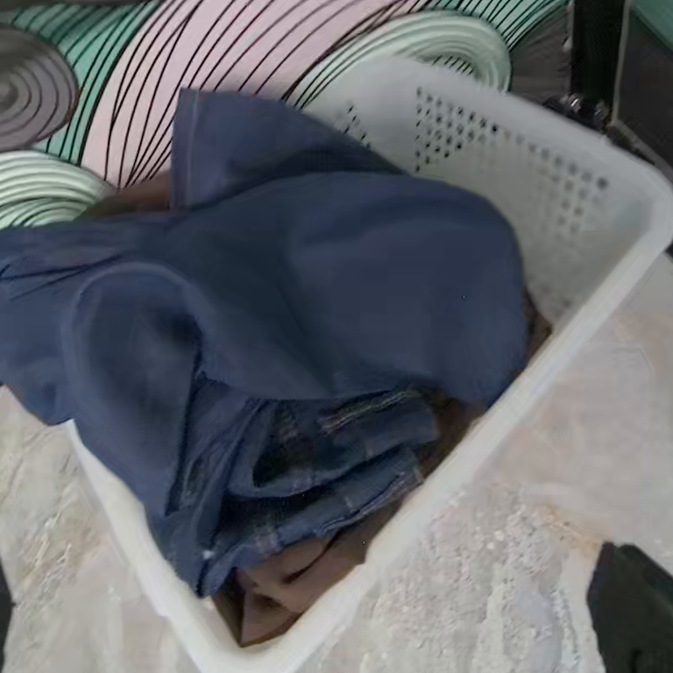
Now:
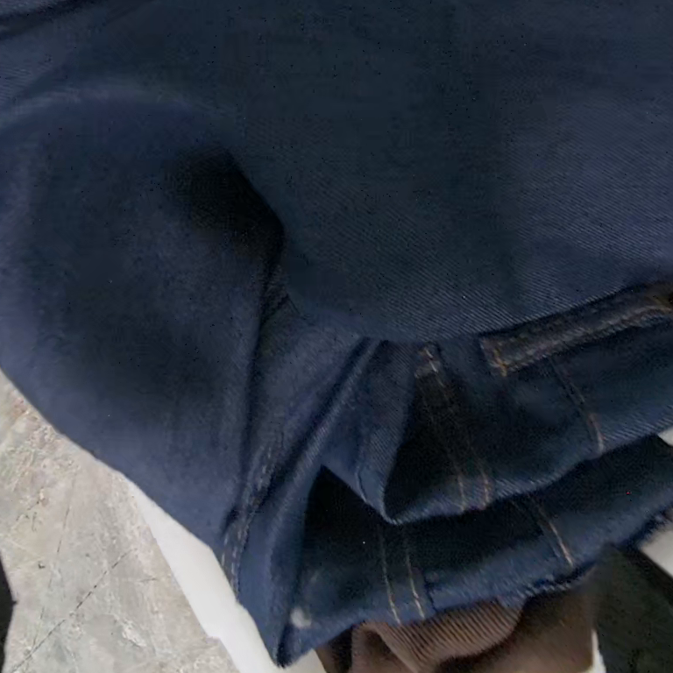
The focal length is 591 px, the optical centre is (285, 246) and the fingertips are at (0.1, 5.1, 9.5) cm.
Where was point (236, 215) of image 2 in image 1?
[177, 340]
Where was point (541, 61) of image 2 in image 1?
[324, 268]
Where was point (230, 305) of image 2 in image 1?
[172, 379]
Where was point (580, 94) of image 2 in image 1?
[342, 282]
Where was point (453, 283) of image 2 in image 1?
[292, 372]
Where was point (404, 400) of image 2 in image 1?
[266, 432]
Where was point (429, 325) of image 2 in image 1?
[280, 393]
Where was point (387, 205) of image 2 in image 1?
[257, 333]
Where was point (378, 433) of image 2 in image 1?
[248, 446]
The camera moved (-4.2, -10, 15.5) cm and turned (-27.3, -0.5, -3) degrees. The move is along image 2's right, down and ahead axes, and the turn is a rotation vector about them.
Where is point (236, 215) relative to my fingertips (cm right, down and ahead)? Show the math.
Match in image 1: (177, 340)
Lens distortion: small, but non-square pixels can throw off triangulation
Depth ≈ 15.1 cm
Right of the camera = (x − centre x) × depth / focal length = (236 − 285) × 15.1 / 591 = -1.3 cm
Down from the camera = (y − centre y) × depth / focal length = (215 − 246) × 15.1 / 591 = -0.8 cm
Offset = (right, down, depth) − fingertips = (-1.3, -0.8, 15.1) − (0.1, 5.1, 9.5) = (-1.4, -5.9, 5.6) cm
Between the fingers? no
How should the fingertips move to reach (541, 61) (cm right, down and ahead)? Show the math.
Match in image 1: (324, 268)
Lens distortion: small
Corrected for the turn = (324, 268) rotated by (27.3, 0.5, 3) degrees = (340, -29)
Disparity in x = 340 − 541 = -201 px
Pixels from centre = 340 − 285 = 55 px
Depth = (focal length × move right − pixels from centre × move ahead) / disparity = (591 × (-4.2) − 55 × 15.5) / (-201) = (-2482.2 − 852.5) / (-201) = -3334.7 / (-201) = 16.6 cm
Right of the camera ≈ 7.2 cm
Down from the camera ≈ -4.8 cm
Offset = (right, down, depth) − fingertips = (7.2, -4.8, 16.6) − (0.1, 5.1, 9.5) = (7.1, -9.9, 7.1) cm
Between the fingers? no
